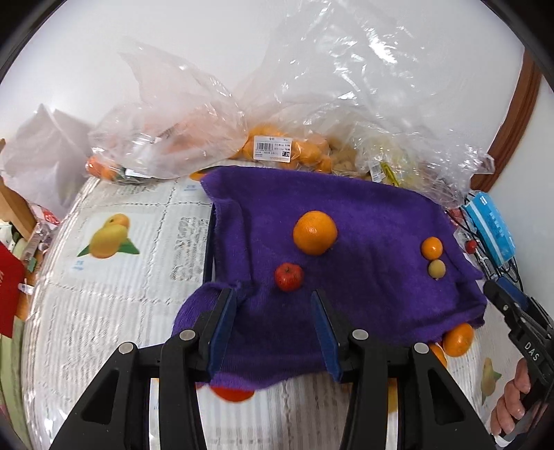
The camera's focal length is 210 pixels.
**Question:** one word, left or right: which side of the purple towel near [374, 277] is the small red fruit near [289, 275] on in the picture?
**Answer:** left

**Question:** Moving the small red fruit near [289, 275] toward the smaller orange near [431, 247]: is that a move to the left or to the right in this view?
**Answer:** right

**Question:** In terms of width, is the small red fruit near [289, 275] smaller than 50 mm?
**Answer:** Yes.

